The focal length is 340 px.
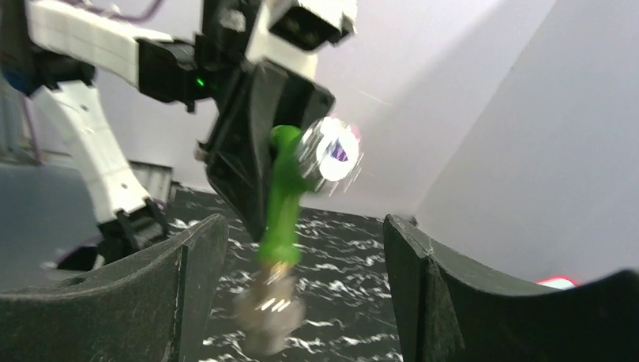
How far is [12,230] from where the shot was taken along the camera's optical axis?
566mm

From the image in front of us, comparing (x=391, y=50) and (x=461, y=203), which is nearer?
(x=391, y=50)

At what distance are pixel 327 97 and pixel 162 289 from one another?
0.676 feet

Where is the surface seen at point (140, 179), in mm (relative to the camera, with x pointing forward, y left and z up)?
(776, 405, 4)

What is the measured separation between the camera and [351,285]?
2.462ft

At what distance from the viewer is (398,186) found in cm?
102.5

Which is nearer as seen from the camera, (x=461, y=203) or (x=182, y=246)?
(x=182, y=246)

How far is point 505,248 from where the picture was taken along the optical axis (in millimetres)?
800

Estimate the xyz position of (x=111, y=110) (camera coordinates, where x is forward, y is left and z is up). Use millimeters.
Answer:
(724, 441, 150)

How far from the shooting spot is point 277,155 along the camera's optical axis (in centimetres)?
23.2

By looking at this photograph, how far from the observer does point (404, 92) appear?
2.747ft

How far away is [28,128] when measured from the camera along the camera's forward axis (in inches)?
26.45

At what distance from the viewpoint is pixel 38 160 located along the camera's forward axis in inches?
27.37

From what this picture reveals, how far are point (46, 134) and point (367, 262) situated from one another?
2.469 ft

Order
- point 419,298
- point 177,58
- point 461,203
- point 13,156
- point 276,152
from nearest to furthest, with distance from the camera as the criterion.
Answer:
point 419,298, point 276,152, point 177,58, point 13,156, point 461,203

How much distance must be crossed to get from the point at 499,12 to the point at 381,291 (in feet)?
2.244

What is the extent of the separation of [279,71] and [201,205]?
0.605 metres

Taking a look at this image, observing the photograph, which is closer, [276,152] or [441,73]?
[276,152]

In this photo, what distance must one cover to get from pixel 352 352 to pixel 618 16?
0.824 metres

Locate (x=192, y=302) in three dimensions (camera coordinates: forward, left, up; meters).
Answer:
(0.109, 0.041, -0.039)

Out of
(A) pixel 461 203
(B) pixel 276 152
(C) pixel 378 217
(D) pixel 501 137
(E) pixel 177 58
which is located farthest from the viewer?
(C) pixel 378 217

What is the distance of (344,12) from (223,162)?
141mm

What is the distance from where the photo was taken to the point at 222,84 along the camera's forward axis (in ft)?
1.032
